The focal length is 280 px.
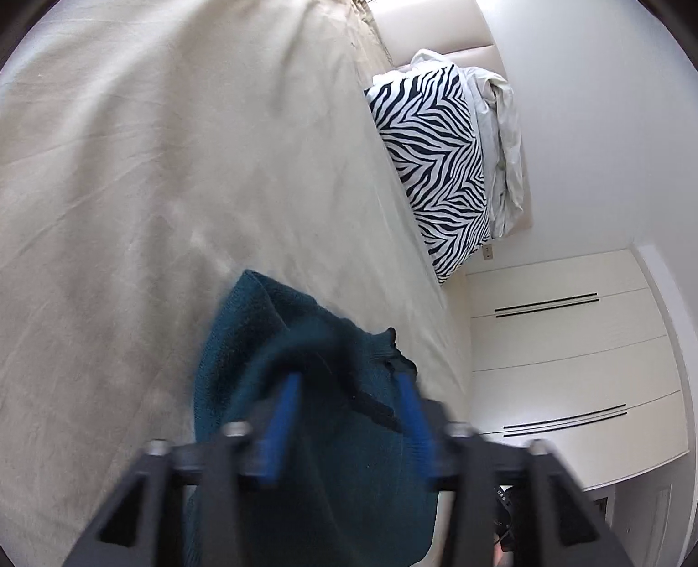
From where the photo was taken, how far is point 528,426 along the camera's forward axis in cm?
142.8

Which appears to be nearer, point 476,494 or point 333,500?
point 476,494

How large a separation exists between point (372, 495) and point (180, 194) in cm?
27.5

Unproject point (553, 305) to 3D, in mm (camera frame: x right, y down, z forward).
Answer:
(1698, 149, 1868)

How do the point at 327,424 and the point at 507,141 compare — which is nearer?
the point at 327,424

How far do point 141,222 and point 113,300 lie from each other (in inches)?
1.40

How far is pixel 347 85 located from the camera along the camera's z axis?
38.2 cm

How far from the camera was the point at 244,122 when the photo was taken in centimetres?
16.3

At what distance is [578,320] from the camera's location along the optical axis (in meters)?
1.67

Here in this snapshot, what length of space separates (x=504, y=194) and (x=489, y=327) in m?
1.53

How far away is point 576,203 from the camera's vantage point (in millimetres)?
1590

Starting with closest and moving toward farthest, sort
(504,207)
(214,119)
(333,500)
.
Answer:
1. (214,119)
2. (333,500)
3. (504,207)

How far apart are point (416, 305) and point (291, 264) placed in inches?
13.31

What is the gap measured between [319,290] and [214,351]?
11.7 cm

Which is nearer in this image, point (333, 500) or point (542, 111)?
point (333, 500)

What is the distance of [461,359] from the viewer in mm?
916

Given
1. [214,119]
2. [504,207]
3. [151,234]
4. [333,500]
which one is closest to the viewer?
[151,234]

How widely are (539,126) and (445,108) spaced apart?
1.39m

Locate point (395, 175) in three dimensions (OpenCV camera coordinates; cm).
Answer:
(10.0, -23.4, 56.8)

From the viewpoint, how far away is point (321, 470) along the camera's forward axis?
160 mm

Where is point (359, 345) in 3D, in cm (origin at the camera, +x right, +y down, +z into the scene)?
(1.0, 5.6, 24.6)

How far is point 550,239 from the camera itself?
1.93 m

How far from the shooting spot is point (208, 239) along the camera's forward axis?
0.13m
